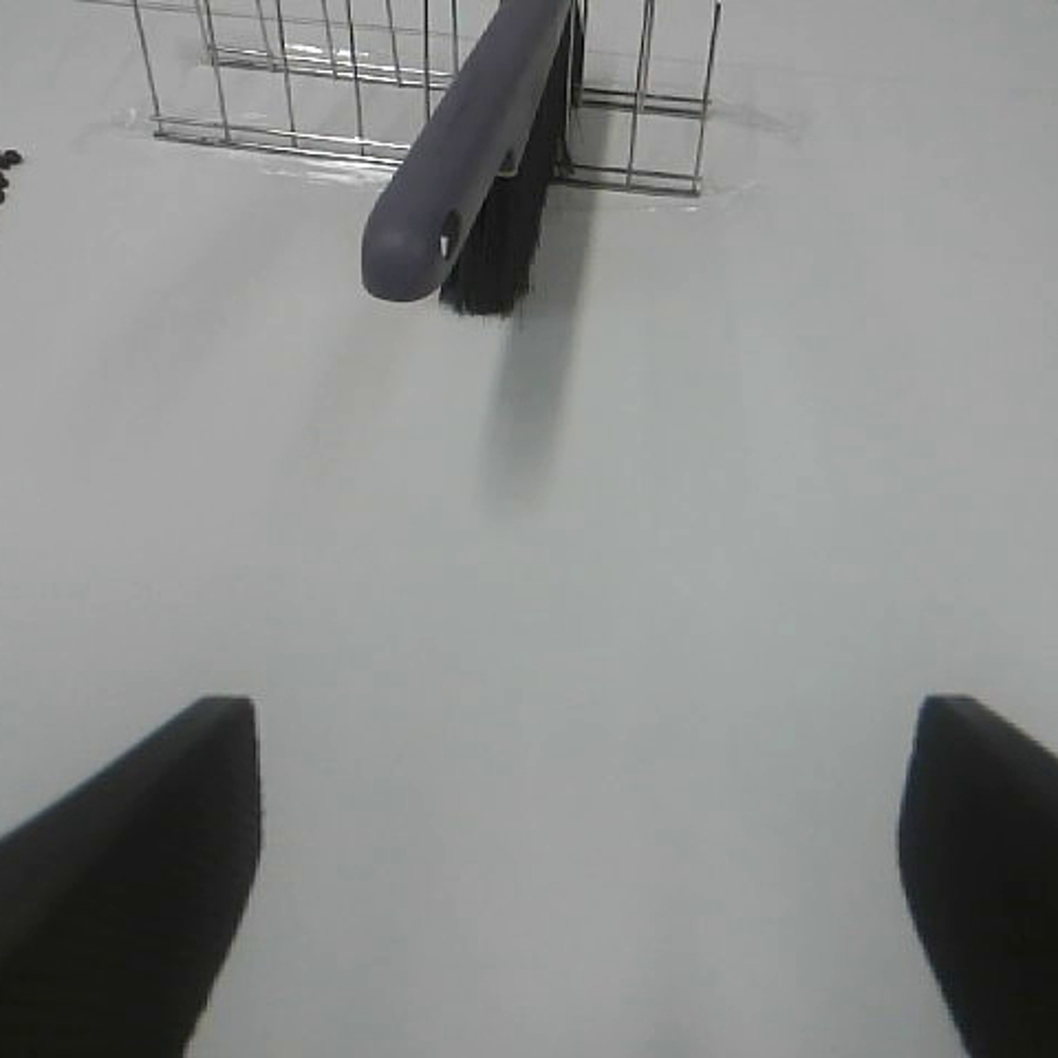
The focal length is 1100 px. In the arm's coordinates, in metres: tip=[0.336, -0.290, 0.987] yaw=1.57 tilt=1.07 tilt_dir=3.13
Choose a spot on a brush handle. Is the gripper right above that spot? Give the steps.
Brush handle: at (474, 137)
Going straight down, the gripper lands: below the picture
Gap right in the picture ≈ -0.033 m
Gap up in the picture ≈ 0.306 m
Picture right, in the arm's axes = (cos(yaw), sin(yaw)) = (cos(1.57), sin(1.57)) = (0.001, 1.000)
Picture up, in the arm's axes = (-sin(yaw), cos(yaw)) = (-1.000, 0.001)
Move = gap right × picture right + gap up × picture up = -0.033 × (0.001, 1.000) + 0.306 × (-1.000, 0.001) = (-0.306, -0.033) m
Goal = tip + move = (0.336, -0.290) + (-0.306, -0.033) = (0.030, -0.323) m
Distance to move = √((-0.306)² + (-0.033)²) = 0.308 m
Lined up (within 0.02 m)? 0.308 ≥ 0.02, so no
